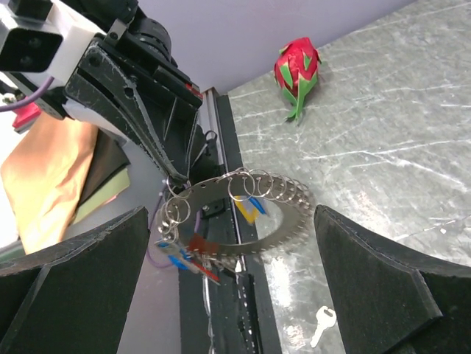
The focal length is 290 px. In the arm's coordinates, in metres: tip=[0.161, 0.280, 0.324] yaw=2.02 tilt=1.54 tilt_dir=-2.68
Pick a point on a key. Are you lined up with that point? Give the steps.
Key: at (326, 316)
Going straight down, the gripper lands at: (334, 325)
Error right in the picture ~ -0.009 m
Error up in the picture ~ 0.011 m
Picture right, in the arm's axes = (cos(yaw), sin(yaw)) = (cos(2.02), sin(2.02)) = (-0.434, 0.901)
Picture up, in the arm's axes = (-sin(yaw), cos(yaw)) = (-0.901, -0.434)
Move = error right * picture right + error up * picture up = -0.009 * (-0.434, 0.901) + 0.011 * (-0.901, -0.434) = (-0.006, -0.013) m
Target = tip + move = (0.161, 0.280) + (-0.006, -0.013) = (0.155, 0.267) m
Distance to move = sqrt((-0.006)**2 + (-0.013)**2) = 0.014 m
Lined up (within 0.02 m)? 0.014 < 0.02, so yes
